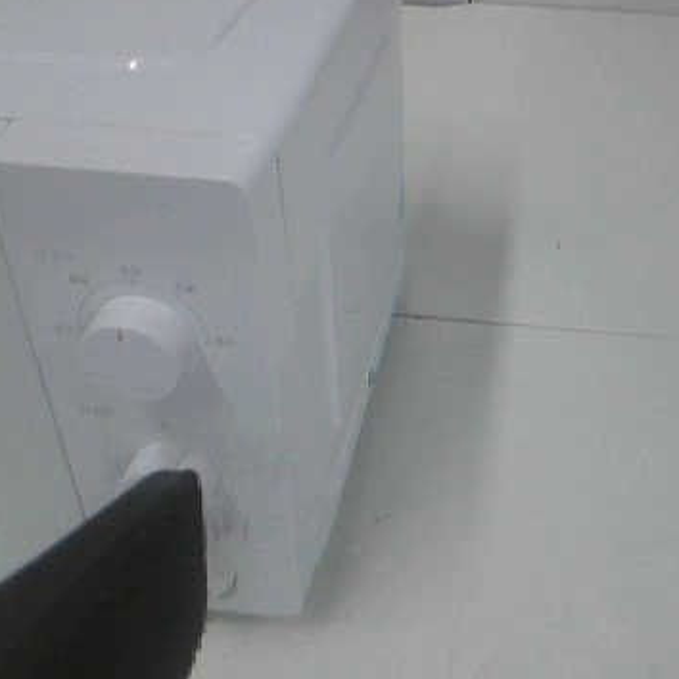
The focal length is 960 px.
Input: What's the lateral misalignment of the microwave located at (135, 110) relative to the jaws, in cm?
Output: left 12.0 cm
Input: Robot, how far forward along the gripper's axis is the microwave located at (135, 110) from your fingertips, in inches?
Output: 9.8 in
